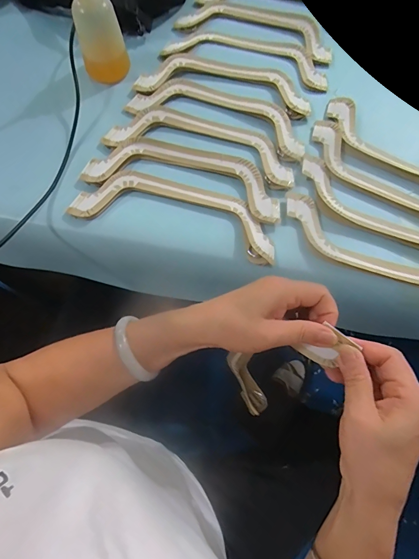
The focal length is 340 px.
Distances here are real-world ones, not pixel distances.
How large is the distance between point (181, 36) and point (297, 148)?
29.4 centimetres

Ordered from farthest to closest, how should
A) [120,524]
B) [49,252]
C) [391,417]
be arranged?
[49,252] > [391,417] > [120,524]

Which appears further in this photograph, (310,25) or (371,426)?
(310,25)

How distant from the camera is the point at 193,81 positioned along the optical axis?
51.7 cm

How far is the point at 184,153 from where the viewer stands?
474 millimetres

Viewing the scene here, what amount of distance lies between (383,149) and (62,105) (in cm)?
47.8

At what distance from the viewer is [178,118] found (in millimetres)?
494

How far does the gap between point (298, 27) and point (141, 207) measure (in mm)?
409

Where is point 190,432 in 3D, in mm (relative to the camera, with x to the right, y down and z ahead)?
(-41, 341, 759)

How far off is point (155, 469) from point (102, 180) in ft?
1.172

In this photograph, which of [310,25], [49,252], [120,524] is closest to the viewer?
[120,524]

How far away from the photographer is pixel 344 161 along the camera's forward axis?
0.471m

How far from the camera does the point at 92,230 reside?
17.55 inches

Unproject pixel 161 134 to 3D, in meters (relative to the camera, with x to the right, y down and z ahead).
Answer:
(-0.068, -0.208, 0.488)

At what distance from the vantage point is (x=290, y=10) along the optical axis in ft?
1.893

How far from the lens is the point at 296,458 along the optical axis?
0.687 meters

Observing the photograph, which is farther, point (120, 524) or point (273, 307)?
point (273, 307)

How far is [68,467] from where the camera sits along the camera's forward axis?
23.2 centimetres

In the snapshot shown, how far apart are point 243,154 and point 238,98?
10.6cm

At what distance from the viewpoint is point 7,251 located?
48.7 cm

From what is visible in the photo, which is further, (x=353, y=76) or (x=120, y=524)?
(x=353, y=76)

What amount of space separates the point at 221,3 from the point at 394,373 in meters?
0.640

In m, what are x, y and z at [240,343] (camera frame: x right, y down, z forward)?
(0.026, 0.055, 0.294)
